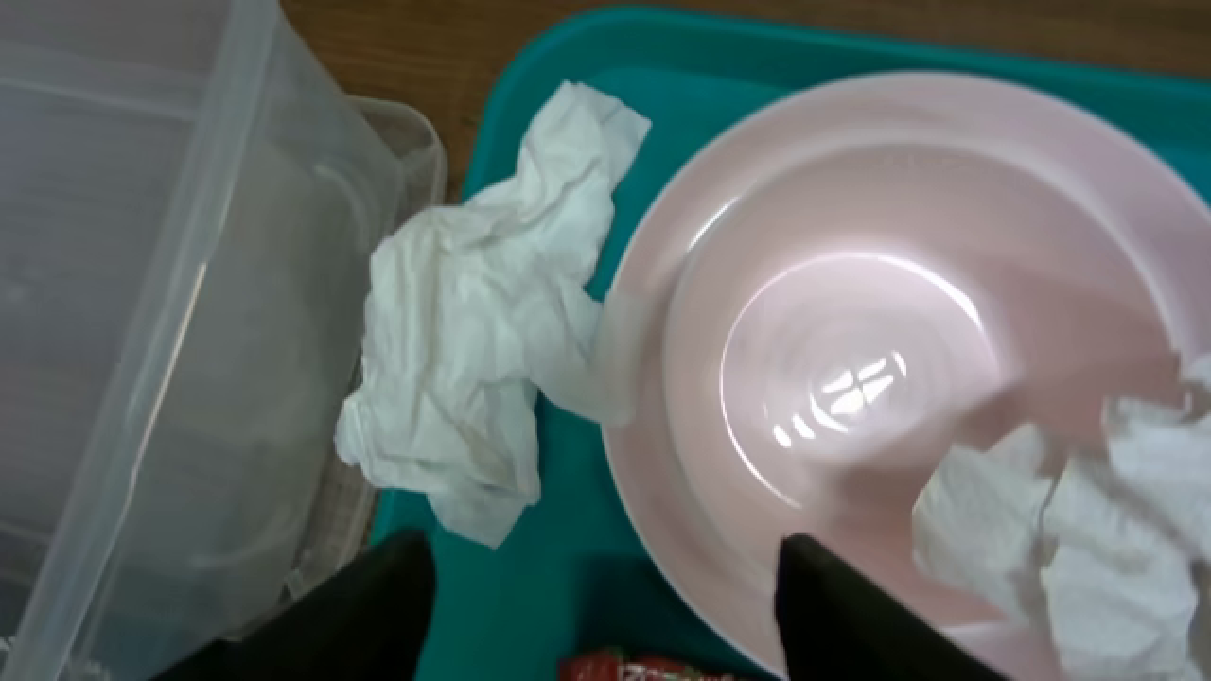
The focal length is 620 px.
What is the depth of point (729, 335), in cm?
19.8
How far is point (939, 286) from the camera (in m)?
0.190
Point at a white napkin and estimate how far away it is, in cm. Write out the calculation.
Pixel: (481, 309)
Endpoints: (460, 534), (549, 100)
Size in the image = sqrt((549 - 460)^2 + (534 - 100)^2) = 443 px
Physical size: about 14.4 cm
Distance from the camera = focal length * physical size / size in the image = 620 * 14.4 / 443 = 20.2 cm
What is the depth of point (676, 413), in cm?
19.2
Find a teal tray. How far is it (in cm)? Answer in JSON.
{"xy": [544, 598], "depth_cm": 19.8}
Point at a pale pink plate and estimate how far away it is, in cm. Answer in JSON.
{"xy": [928, 246], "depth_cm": 18.8}
